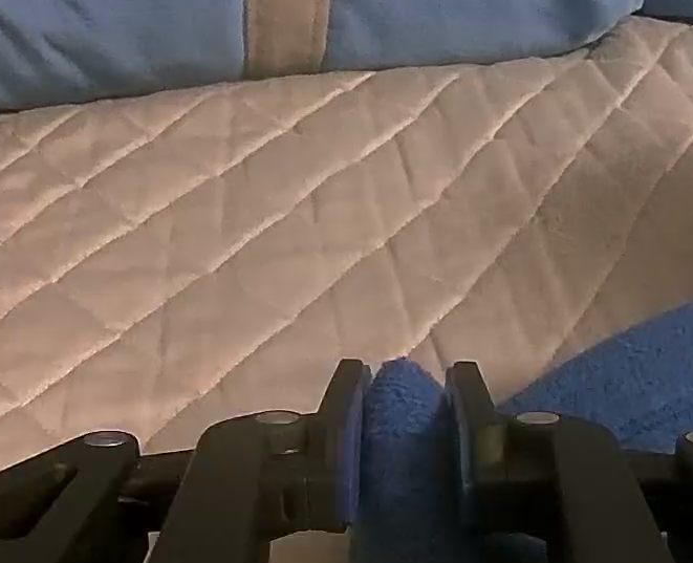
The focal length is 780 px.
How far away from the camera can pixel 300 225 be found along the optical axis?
314mm

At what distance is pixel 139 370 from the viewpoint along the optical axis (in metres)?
0.26

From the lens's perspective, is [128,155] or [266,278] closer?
[266,278]

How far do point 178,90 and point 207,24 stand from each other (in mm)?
42

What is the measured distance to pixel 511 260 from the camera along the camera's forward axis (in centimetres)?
29.1

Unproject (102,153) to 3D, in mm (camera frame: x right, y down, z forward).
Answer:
(-114, -57, 347)

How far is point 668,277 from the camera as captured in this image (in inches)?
10.83

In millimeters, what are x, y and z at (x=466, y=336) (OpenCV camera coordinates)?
(41, 19, 267)

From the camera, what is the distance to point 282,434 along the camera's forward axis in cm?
10.2

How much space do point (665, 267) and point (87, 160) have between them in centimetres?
25.4

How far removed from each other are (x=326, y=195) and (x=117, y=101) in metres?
0.13

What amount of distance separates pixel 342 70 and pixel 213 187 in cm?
10.2

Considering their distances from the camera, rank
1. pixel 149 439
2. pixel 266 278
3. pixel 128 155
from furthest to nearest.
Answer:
1. pixel 128 155
2. pixel 266 278
3. pixel 149 439

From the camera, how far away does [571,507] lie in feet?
0.26

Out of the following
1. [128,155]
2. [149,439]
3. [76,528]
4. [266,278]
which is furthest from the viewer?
[128,155]

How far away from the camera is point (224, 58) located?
1.202ft

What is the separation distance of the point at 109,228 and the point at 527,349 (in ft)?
0.57

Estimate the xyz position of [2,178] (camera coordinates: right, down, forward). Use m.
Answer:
(-0.162, -0.045, 0.339)

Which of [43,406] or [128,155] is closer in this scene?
[43,406]

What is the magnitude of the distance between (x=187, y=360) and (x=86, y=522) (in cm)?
19.0

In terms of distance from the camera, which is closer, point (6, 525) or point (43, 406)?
point (6, 525)

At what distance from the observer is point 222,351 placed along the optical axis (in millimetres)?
268

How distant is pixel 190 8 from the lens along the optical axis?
0.34m
